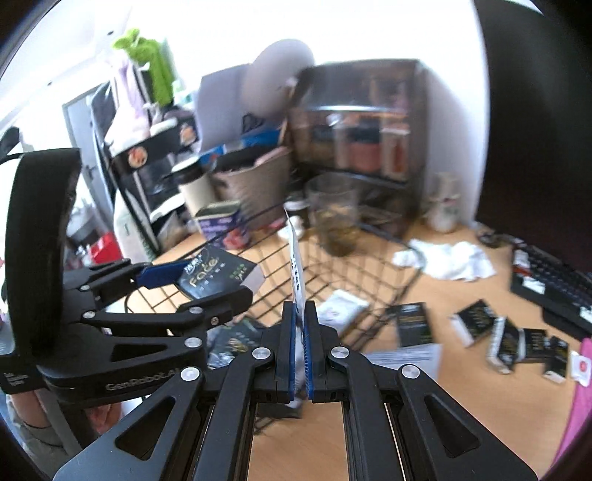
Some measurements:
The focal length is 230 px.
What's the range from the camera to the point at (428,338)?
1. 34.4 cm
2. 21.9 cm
2. 21.9 cm
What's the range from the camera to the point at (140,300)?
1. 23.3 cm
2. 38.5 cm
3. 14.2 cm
2. 38.5 cm
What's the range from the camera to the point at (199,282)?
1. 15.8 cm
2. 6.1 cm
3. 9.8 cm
1. 15.8 cm
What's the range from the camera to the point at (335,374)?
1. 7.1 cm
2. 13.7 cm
1. 7.1 cm
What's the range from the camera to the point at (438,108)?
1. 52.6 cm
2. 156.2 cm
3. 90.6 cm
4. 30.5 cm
4. 30.5 cm
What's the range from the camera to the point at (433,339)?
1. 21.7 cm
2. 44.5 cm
1. 21.7 cm
